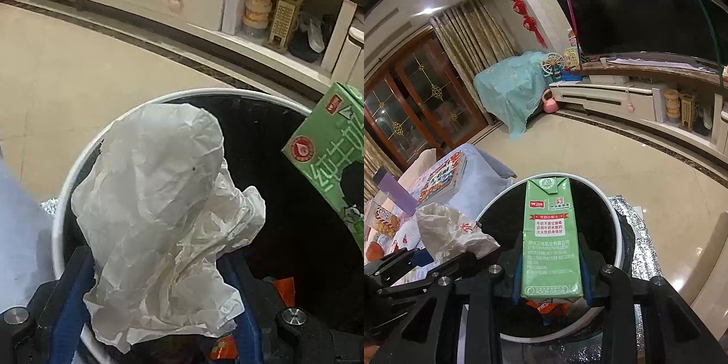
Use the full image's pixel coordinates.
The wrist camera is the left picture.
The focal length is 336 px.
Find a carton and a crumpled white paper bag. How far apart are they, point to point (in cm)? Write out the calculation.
Carton: pixel (360, 161), depth ≈ 12.3 cm
Crumpled white paper bag: pixel (165, 215), depth ≈ 8.8 cm
Difference in the image plane ≈ 8.6 cm
Depth difference = 12.3 − 8.8 = 3.5 cm
Straight-line distance = √(difference in the image plane² + depth difference²) = √(8.6² + 3.5²) = 9.3 cm
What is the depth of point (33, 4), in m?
1.447
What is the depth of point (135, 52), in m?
1.178
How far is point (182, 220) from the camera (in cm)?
9.0
